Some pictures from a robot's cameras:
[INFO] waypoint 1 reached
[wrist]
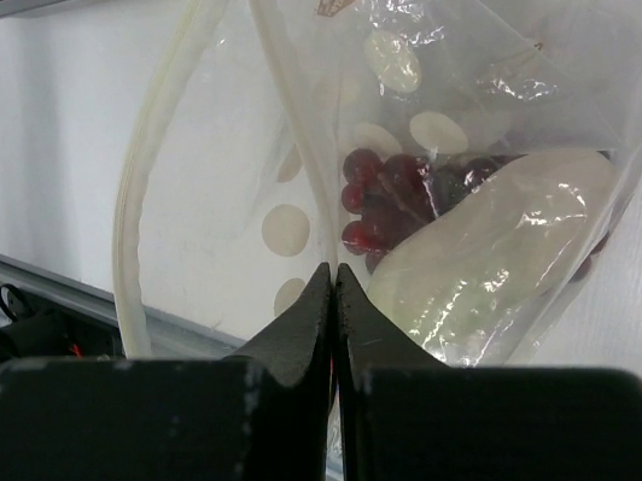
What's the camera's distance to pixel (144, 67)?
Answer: 389 millimetres.
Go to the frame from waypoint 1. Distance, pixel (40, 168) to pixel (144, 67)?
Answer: 192 millimetres.
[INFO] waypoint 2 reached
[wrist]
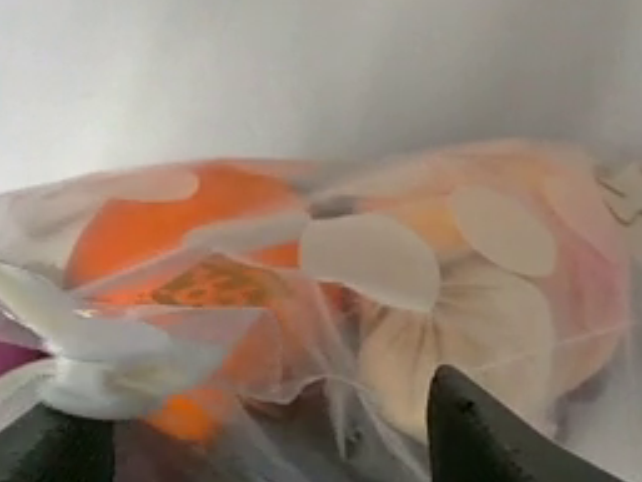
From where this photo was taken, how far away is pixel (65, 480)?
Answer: 109 millimetres.
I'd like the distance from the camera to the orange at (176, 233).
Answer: 196 millimetres.
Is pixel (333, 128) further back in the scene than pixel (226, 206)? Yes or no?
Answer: Yes.
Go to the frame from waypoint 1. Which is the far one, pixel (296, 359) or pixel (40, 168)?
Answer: Pixel (40, 168).
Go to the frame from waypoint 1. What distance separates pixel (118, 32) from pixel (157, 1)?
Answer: 55 millimetres.
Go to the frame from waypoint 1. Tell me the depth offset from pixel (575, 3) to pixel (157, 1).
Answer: 127 millimetres.
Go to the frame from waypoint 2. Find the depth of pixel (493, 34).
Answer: 366 millimetres.
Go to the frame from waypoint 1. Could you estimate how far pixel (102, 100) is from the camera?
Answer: 421 millimetres.
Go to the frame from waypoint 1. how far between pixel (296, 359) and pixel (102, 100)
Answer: 428 millimetres.
